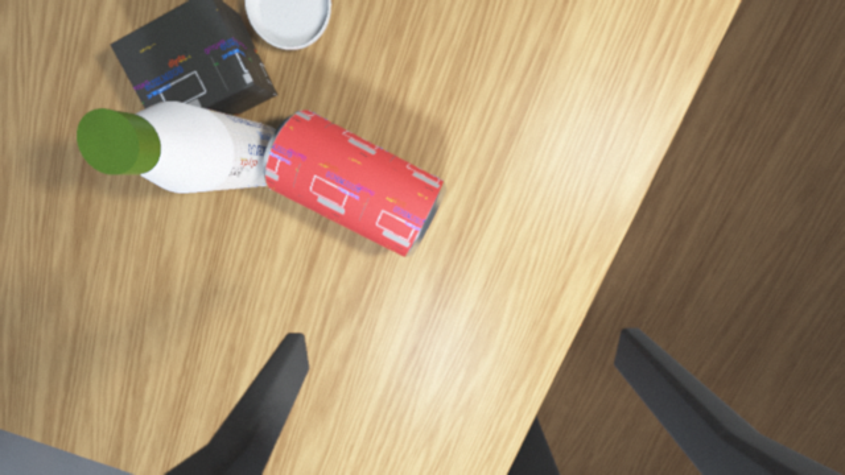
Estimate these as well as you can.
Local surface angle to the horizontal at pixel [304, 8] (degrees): 0°
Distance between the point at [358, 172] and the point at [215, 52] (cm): 13.6 centimeters
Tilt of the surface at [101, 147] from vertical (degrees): 90°
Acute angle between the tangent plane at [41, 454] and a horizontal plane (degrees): 90°
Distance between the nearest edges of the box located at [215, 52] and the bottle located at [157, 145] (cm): 1.1 centimeters
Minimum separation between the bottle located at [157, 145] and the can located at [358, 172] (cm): 0.6 centimeters
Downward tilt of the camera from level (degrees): 78°
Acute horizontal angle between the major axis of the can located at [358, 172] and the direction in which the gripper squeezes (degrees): 28°
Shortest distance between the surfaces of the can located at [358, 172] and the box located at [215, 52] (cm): 3.7 centimeters
